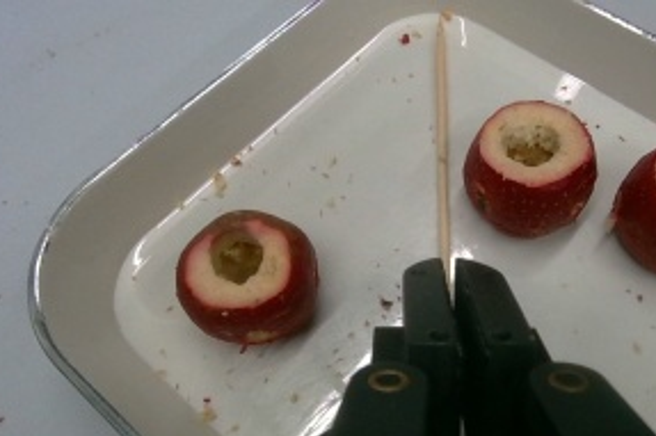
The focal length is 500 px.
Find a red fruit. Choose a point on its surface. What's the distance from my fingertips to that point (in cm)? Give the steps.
Where the fingertips would meet: pixel (438, 306), depth ≈ 11.4 cm
Red fruit: pixel (531, 165), depth ≈ 11.4 cm
Ahead = object depth - fingertip depth = 11.4 - 11.4 = 0.0 cm
Right of the fingertips ≈ 2.2 cm
Down from the fingertips ≈ -3.3 cm
Distance = sqrt(ahead^2 + right^2 + down^2) = sqrt(0.0^2 + 2.2^2 + (-3.3)^2) = 4.0 cm
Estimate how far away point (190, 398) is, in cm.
10.8
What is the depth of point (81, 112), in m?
0.142
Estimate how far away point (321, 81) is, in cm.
14.2
